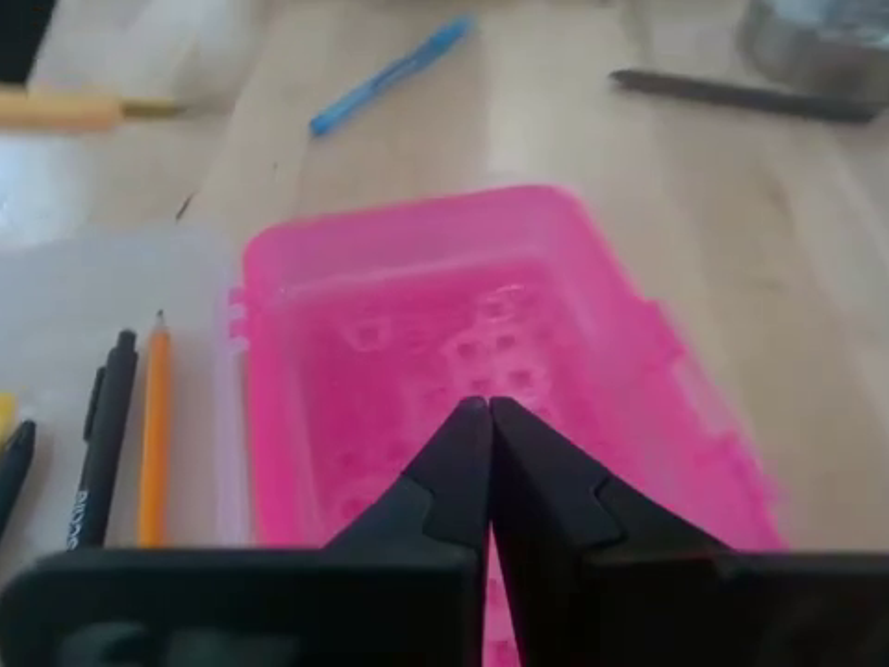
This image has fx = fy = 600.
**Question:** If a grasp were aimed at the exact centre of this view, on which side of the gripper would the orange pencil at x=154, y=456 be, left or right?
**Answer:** Left

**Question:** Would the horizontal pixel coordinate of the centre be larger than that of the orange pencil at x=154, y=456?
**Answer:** Yes

